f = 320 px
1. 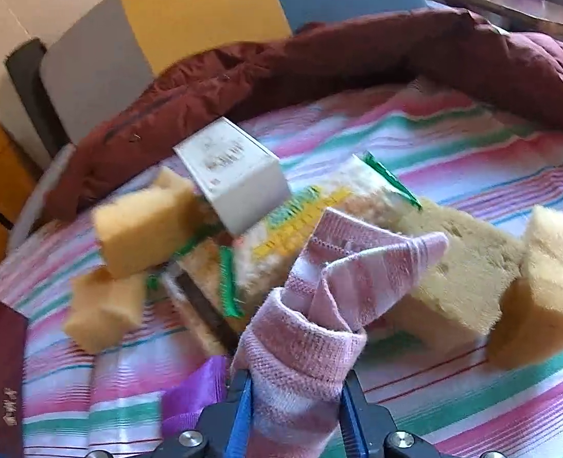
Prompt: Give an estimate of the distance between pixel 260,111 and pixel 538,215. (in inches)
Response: My estimate is 12.2 in.

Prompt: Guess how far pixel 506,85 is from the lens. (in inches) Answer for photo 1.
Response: 8.5 in.

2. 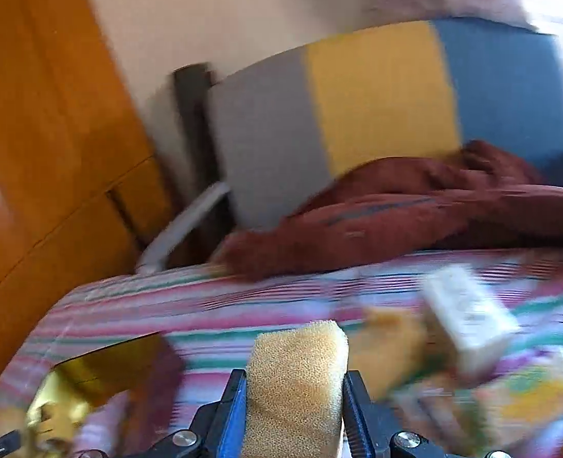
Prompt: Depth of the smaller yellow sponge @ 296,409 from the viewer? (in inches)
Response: I'd estimate 3.7 in.

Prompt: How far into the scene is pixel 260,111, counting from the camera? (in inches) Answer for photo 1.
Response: Around 14.1 in.

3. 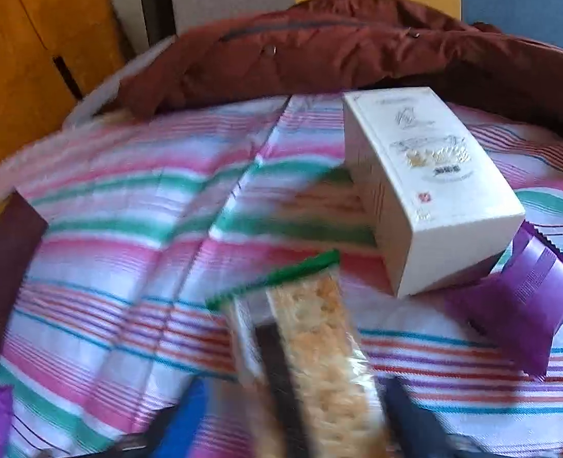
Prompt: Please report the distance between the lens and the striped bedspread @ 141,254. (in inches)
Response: 7.7 in, roughly.

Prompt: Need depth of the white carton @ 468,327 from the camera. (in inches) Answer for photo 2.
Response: Close to 8.4 in.

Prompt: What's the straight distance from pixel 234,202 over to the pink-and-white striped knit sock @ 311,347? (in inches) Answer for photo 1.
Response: Approximately 5.0 in.

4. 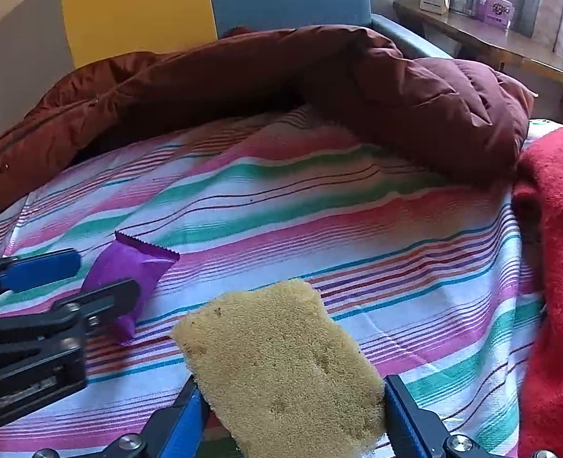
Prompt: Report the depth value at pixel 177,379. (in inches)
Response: It's about 5.8 in away.

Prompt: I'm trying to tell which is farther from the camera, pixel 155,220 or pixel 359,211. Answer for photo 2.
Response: The more distant is pixel 155,220.

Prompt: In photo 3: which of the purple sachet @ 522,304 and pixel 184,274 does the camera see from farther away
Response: Pixel 184,274, I'd say.

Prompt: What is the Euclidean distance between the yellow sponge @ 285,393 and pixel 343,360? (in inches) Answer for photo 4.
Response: About 0.9 in.

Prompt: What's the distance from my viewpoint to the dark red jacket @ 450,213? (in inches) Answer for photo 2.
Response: 14.1 in from the camera.

